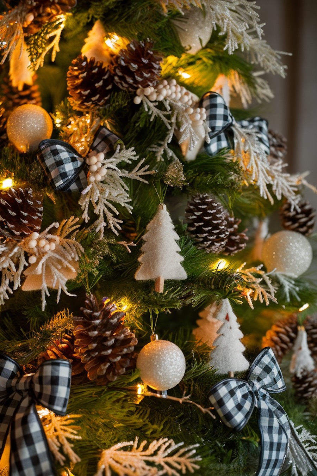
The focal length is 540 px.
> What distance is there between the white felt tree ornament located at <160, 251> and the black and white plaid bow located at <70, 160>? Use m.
Best guess: 0.149m.
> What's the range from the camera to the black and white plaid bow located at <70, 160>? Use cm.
Roughly 63.0cm.
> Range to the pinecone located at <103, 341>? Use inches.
Somewhere near 24.4in.
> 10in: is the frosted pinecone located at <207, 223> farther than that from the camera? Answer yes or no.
Yes.
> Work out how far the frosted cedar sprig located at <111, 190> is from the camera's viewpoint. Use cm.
62.8cm or so.
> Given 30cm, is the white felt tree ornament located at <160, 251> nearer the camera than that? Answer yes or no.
No.
